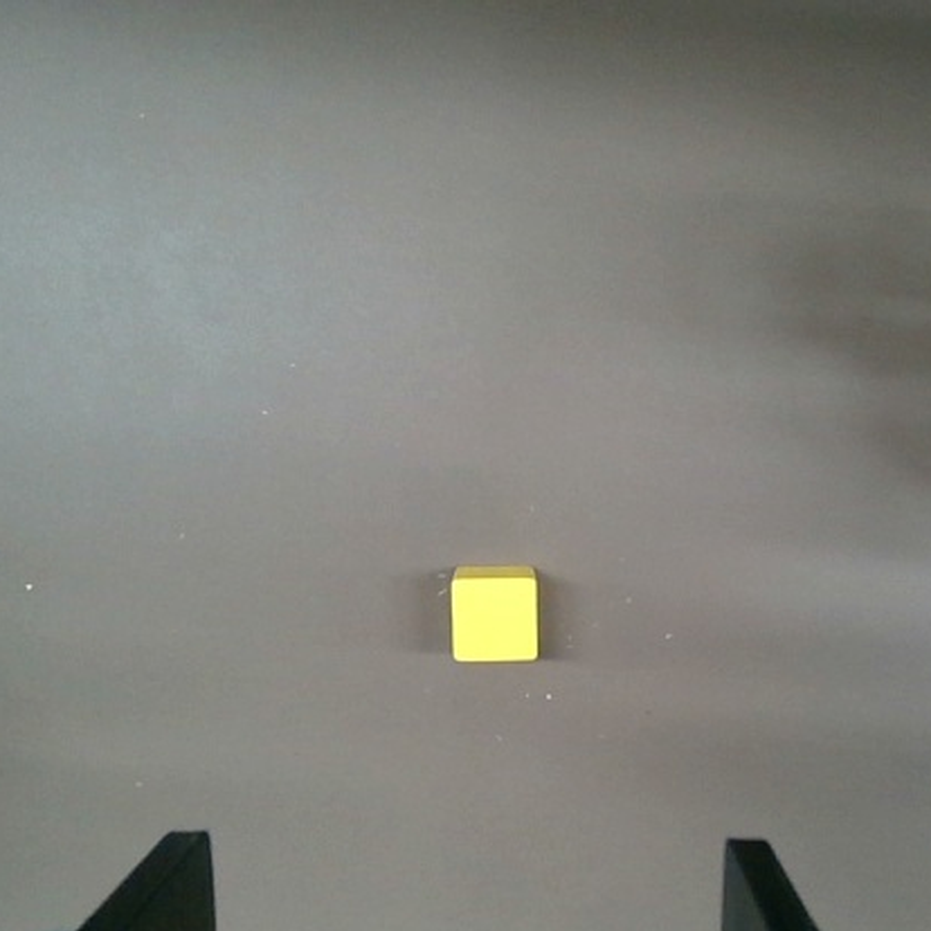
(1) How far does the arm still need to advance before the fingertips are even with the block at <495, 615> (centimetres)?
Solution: roughly 34.8 centimetres
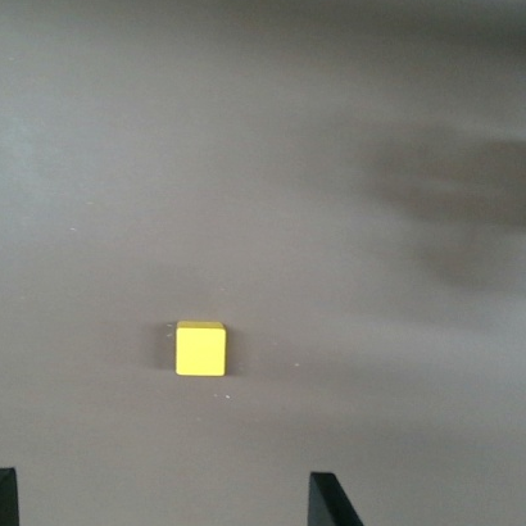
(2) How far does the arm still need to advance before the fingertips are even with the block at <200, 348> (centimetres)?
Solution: roughly 34.8 centimetres
